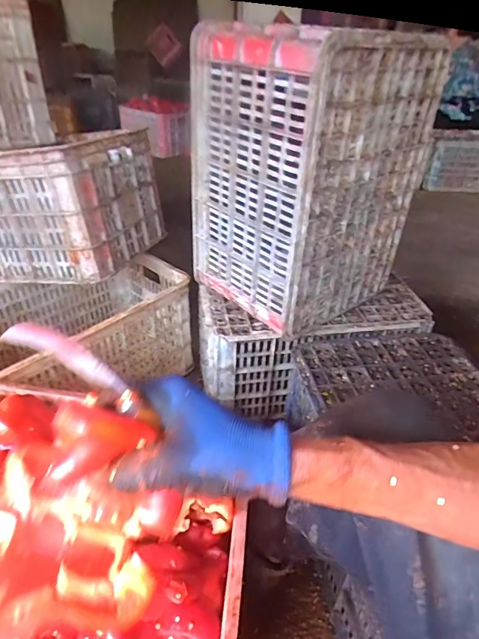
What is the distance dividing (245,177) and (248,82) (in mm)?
149

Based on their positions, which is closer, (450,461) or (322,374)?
(450,461)

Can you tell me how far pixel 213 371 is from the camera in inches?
37.30

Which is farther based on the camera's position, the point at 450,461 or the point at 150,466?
the point at 450,461

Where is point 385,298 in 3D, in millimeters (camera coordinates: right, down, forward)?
(351, -49, 1008)

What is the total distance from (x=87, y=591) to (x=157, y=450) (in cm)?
10.9

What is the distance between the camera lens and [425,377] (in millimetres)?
785

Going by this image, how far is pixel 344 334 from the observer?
89.3cm

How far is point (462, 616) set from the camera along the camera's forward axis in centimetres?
33.2

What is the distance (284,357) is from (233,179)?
1.280 feet

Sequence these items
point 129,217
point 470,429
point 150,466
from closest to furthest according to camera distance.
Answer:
point 150,466 < point 470,429 < point 129,217

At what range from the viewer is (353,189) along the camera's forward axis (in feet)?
2.39

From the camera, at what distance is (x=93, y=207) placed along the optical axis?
2.808 feet

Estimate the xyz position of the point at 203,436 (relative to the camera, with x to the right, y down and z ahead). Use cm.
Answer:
(-2.5, 8.0, 28.6)

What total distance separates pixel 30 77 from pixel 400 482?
107.6 cm

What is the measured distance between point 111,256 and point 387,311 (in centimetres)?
63.8

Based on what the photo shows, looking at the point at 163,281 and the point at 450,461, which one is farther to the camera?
the point at 163,281

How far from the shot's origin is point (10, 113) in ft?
3.04

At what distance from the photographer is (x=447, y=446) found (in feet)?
1.06

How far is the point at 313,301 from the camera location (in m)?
0.83

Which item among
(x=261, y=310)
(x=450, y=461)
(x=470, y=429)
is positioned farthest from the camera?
(x=261, y=310)

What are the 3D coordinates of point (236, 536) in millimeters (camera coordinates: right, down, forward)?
(-4, 256, 496)

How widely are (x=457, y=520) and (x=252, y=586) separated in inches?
22.75
